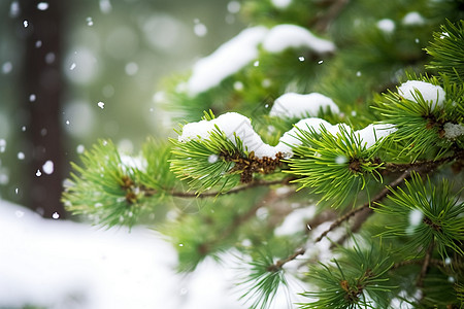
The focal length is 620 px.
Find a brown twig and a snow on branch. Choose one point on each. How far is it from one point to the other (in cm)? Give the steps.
Brown twig: at (217, 194), depth ≈ 52.5 cm
Snow on branch: at (286, 141), depth ≈ 47.7 cm
Offset across the image ≈ 6.9 cm
Depth offset = 52.5 - 47.7 = 4.8 cm
Total distance = sqrt(offset across the image^2 + depth offset^2) = sqrt(6.9^2 + 4.8^2) = 8.4 cm
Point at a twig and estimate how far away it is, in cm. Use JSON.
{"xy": [364, 205], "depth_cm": 50.8}
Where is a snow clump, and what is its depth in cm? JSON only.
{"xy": [226, 60], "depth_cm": 73.4}
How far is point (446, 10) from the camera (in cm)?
69.7
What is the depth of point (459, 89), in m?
0.439
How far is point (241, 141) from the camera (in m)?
0.459
